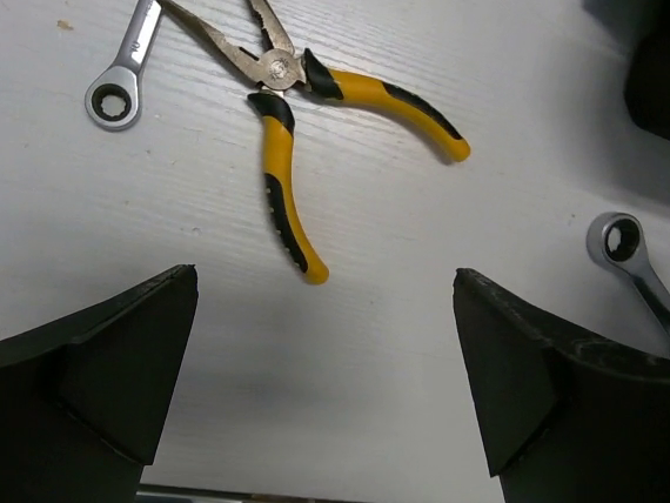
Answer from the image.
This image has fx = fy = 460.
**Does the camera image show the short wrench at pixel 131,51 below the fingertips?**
no

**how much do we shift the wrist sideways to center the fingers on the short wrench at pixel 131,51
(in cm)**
8.8 centimetres to the left

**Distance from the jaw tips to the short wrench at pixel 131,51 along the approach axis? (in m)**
0.106 metres

